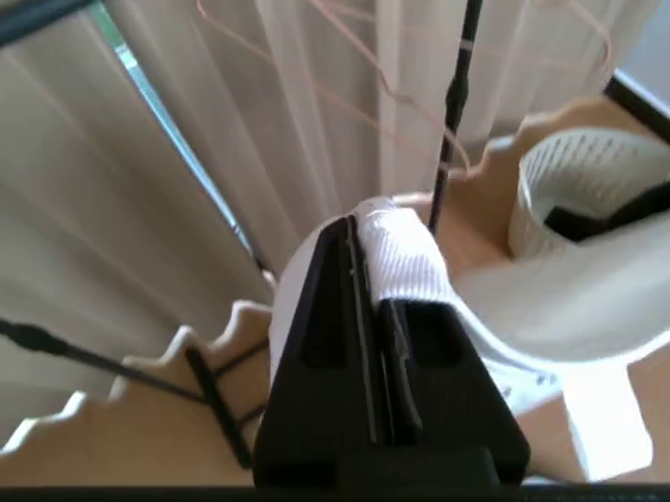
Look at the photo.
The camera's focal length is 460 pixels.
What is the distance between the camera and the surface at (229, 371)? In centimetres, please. 139.4 cm or so.
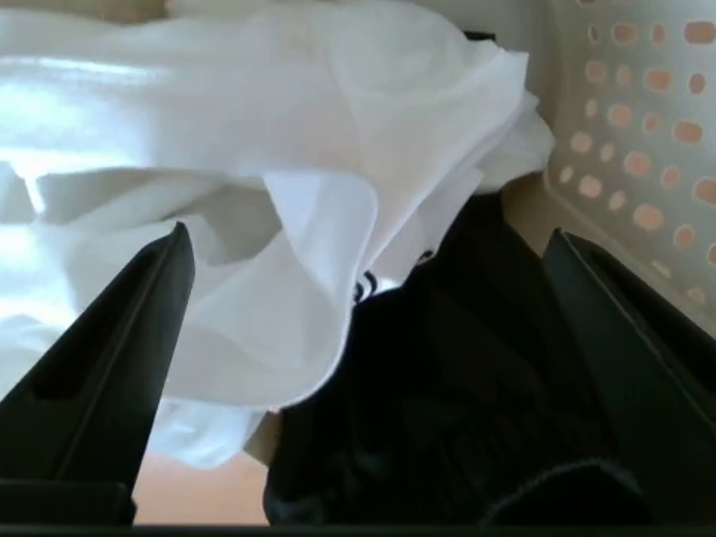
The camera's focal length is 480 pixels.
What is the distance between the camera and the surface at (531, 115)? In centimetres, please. 46.0 cm or so.
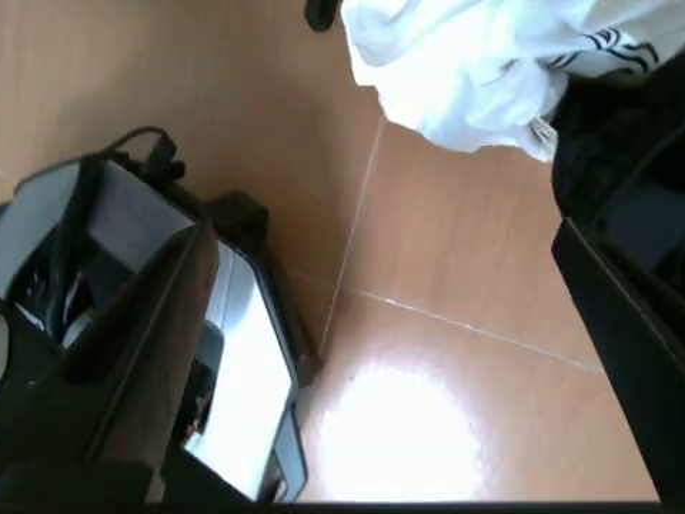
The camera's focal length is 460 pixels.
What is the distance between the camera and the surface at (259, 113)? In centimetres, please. 76.6 cm or so.
